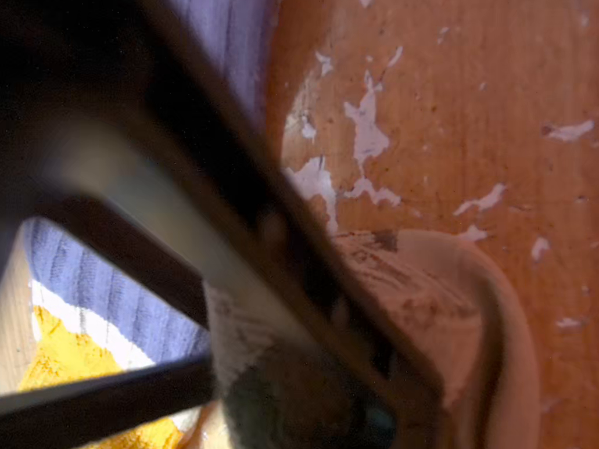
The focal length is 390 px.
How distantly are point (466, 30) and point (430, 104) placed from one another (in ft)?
0.054

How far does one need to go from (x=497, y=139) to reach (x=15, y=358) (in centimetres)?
23.2

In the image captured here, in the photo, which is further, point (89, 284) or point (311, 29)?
point (89, 284)

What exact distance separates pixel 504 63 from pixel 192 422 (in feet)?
0.460

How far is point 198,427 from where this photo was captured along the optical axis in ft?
0.477

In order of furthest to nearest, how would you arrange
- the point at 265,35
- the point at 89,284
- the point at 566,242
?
1. the point at 89,284
2. the point at 265,35
3. the point at 566,242

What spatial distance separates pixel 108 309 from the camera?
0.145 meters

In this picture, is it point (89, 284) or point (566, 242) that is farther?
point (89, 284)

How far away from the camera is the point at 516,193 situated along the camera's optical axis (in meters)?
0.085

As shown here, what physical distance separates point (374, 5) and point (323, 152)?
0.118 feet

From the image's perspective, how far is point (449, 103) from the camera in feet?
0.296

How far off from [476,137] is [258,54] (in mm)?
57

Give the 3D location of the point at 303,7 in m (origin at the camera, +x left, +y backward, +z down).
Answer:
(-0.002, -0.106, -0.054)

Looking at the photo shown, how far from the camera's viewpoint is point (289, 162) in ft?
0.373

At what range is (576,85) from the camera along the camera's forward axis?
0.078 metres

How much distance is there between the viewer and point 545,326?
85 millimetres

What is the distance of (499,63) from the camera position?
84 millimetres

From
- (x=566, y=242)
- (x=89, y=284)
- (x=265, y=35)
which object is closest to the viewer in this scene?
(x=566, y=242)

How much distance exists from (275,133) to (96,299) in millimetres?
89

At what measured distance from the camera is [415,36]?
0.093m

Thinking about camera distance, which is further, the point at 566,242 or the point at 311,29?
the point at 311,29

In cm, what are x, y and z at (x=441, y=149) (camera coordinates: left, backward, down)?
(-3.5, -9.2, -1.7)

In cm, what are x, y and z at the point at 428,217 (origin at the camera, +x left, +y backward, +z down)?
(-3.2, -9.6, -0.2)
